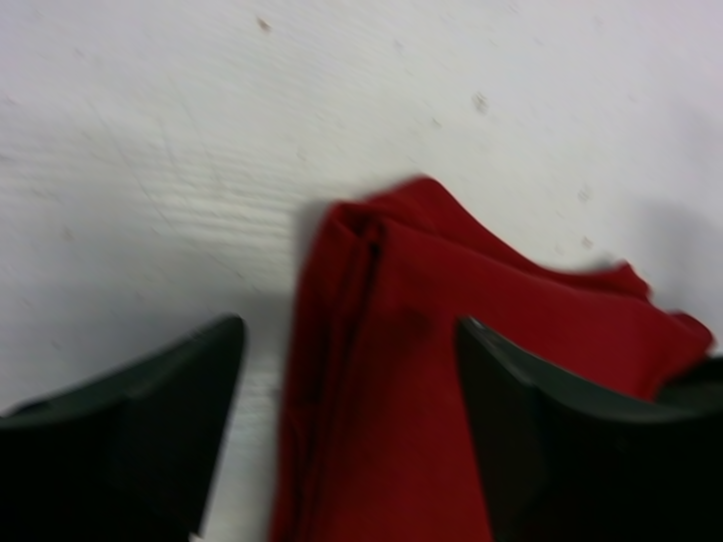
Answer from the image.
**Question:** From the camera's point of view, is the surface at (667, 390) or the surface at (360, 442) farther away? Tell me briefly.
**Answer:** The surface at (667, 390) is further.

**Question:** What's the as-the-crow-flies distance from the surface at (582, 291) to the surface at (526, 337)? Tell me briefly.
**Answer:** Looks like 4.5 centimetres.

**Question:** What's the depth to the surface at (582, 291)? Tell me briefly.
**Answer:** Approximately 21.7 centimetres.

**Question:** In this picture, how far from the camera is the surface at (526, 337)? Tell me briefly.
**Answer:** 19.7 centimetres or so.

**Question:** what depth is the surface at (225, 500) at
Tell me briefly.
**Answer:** Close to 15.2 centimetres.

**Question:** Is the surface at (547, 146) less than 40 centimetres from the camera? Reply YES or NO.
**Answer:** YES.

